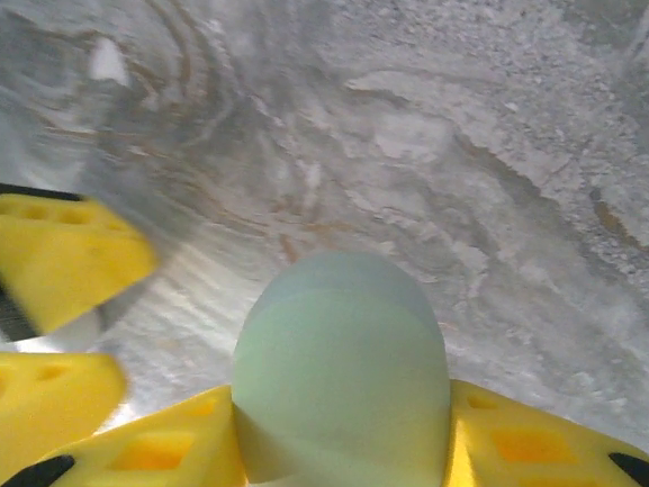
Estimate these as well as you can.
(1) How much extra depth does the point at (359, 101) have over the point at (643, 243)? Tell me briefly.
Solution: 25 mm, approximately.
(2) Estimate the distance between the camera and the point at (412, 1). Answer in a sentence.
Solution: That's 129 mm.
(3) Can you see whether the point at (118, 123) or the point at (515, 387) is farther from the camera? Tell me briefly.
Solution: The point at (118, 123), I'd say.
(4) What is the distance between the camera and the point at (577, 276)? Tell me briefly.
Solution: Looks like 128 mm.
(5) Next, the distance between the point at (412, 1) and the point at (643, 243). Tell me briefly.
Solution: Estimated: 96 mm.
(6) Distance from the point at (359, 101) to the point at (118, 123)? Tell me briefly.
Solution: approx 111 mm
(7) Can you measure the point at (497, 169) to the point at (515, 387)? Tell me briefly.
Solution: Somewhere around 72 mm.
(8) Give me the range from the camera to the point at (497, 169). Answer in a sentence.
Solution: I'd estimate 130 mm.
